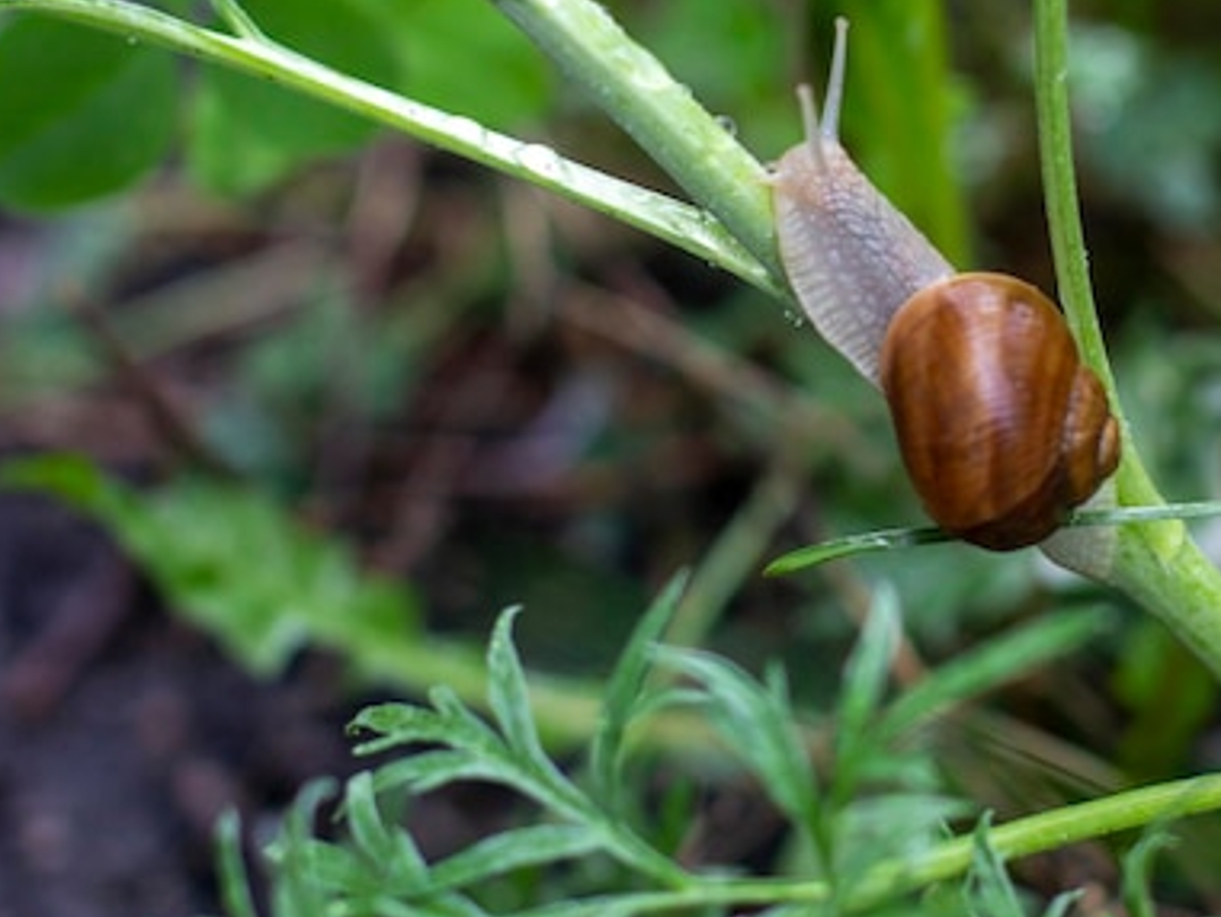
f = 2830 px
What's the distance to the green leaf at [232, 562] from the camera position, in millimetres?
Estimated at 529 millimetres.
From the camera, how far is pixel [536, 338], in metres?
I'd estimate 0.656 metres.
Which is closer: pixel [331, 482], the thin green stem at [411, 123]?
The thin green stem at [411, 123] is nearer the lens.
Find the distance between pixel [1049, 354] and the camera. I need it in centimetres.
It's 34.6 centimetres away.
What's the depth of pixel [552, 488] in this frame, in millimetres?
About 609 millimetres from the camera.
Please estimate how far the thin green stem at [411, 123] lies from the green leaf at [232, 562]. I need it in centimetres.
approx 21.8 centimetres
